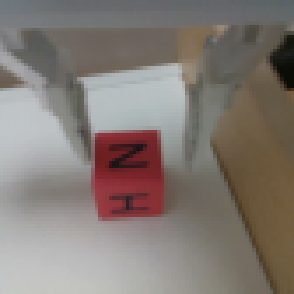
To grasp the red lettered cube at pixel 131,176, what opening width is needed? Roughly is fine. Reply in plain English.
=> The physical width of the red lettered cube at pixel 131,176 comes out to 3 centimetres.
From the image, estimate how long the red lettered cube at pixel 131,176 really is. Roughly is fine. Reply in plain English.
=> The longest measurement of the red lettered cube at pixel 131,176 is around 5 centimetres.
